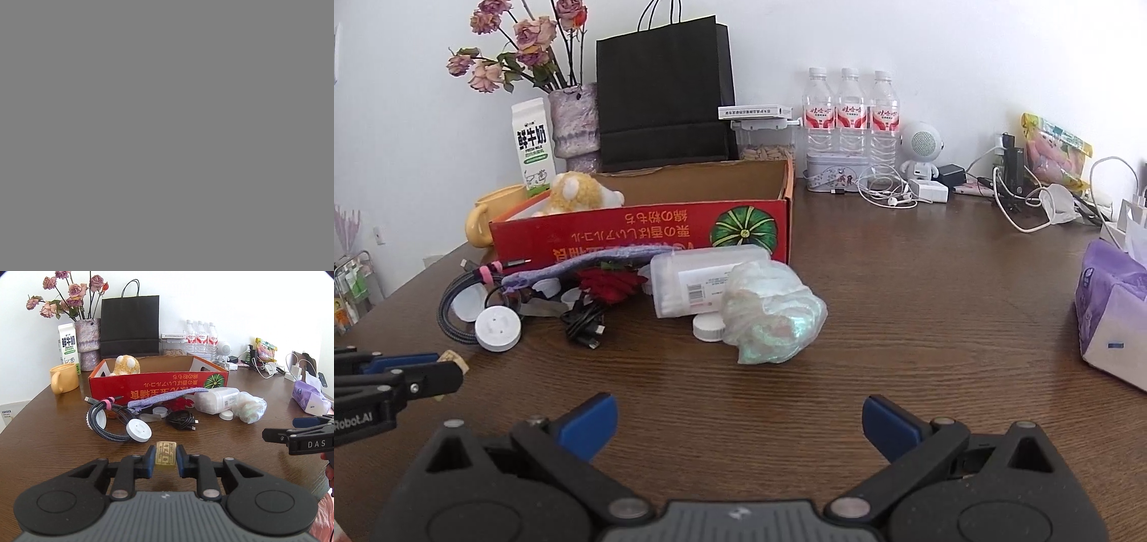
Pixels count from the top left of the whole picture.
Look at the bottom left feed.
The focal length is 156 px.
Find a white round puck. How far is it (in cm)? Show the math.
Position in the image: (139, 430)
Edge pixels: (128, 422), (149, 439)
Span in pixels = √((149 - 128)² + (439 - 422)²) = 27 px
Actual span ≈ 4.0 cm
Distance from the camera = focal length × actual span / span in pixels = 156 × 4.0 / 27 = 23.1 cm
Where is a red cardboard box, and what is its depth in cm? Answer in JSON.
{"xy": [146, 384], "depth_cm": 33.0}
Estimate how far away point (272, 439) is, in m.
0.16
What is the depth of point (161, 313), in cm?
66.7
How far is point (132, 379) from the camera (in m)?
0.32
